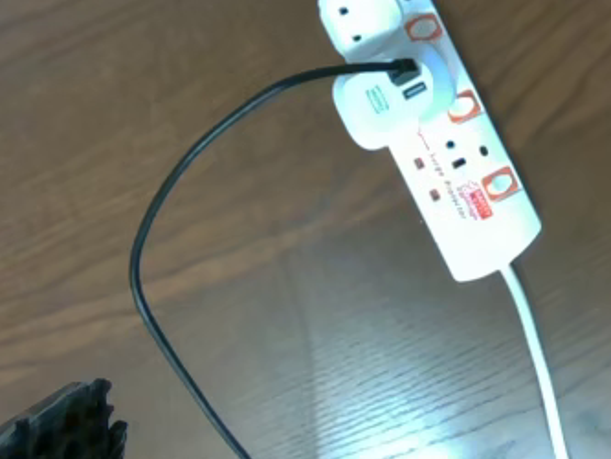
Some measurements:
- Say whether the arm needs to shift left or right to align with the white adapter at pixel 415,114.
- Right
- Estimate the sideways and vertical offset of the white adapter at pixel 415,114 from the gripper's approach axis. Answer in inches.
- 0.7 inches right; 1.1 inches down
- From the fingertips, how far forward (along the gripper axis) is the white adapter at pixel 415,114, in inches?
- Around 10.2 inches
